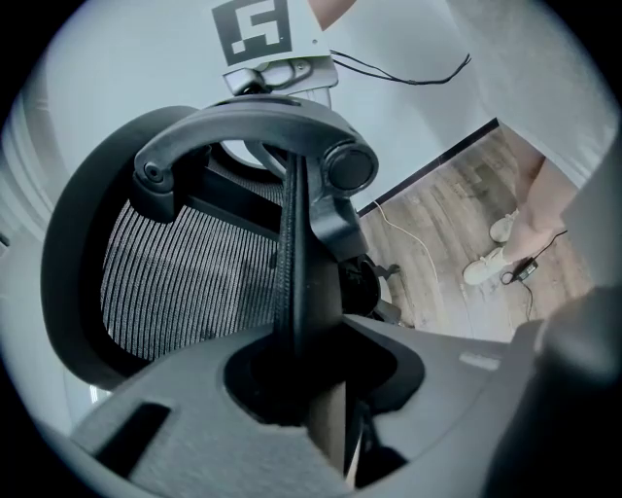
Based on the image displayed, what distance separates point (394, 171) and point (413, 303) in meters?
0.812

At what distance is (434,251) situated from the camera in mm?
679

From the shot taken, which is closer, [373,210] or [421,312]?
[421,312]

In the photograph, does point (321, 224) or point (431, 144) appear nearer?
point (321, 224)

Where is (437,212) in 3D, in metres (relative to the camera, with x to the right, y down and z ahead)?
(0.726, -0.206, 0.695)

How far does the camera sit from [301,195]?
0.097 metres

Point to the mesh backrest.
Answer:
[194,277]

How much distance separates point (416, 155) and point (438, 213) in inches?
14.93

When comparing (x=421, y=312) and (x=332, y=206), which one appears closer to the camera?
(x=332, y=206)

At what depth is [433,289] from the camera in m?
0.638

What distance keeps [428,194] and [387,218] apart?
31.9 cm

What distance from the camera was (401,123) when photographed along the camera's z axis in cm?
55.5

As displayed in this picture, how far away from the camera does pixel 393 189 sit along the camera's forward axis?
91.0cm

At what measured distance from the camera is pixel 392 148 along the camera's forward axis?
0.677 m

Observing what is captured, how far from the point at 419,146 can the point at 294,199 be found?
1014 millimetres

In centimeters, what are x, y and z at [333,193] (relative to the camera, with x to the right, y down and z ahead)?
(1.4, -3.7, 9.4)

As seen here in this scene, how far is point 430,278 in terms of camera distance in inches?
26.38

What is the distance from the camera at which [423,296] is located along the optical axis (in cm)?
67.6
